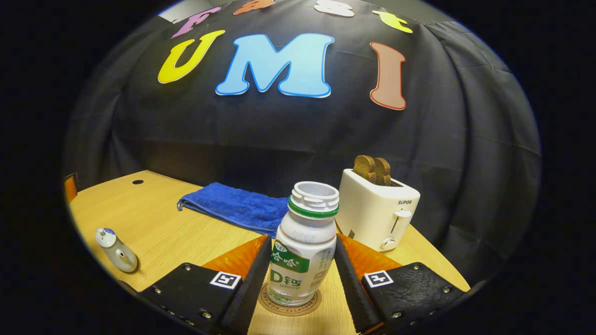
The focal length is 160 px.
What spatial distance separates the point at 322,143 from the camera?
1.488 feet

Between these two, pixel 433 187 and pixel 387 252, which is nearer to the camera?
pixel 387 252

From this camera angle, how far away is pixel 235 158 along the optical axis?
1.621 ft

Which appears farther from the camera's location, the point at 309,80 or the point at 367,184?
the point at 309,80

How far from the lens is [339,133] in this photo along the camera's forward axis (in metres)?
0.443

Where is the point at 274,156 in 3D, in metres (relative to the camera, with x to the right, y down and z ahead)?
(-0.071, -0.038, 0.478)

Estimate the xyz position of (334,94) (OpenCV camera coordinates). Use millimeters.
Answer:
(105, -241, 412)

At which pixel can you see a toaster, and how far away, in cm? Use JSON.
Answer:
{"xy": [377, 209], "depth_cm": 23.4}

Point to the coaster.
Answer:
(291, 311)

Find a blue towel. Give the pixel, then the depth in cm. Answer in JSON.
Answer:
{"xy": [234, 207], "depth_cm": 38.5}

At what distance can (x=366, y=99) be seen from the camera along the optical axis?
1.345ft

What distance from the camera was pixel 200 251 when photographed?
22.2cm

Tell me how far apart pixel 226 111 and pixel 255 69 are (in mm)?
182

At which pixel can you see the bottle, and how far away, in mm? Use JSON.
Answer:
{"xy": [302, 243], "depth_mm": 81}

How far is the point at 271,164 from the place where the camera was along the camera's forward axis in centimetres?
48.7

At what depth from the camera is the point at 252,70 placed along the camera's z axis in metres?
0.403

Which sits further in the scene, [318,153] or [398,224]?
[318,153]

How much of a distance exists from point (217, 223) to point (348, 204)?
0.317 metres

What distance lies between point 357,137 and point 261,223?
0.376 meters

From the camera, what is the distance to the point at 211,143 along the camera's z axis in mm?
485

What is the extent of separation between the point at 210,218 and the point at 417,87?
31.98 inches
